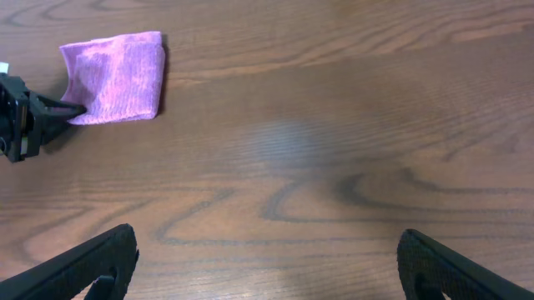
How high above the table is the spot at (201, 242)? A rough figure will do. 0 centimeters
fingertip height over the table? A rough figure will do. 23 centimeters
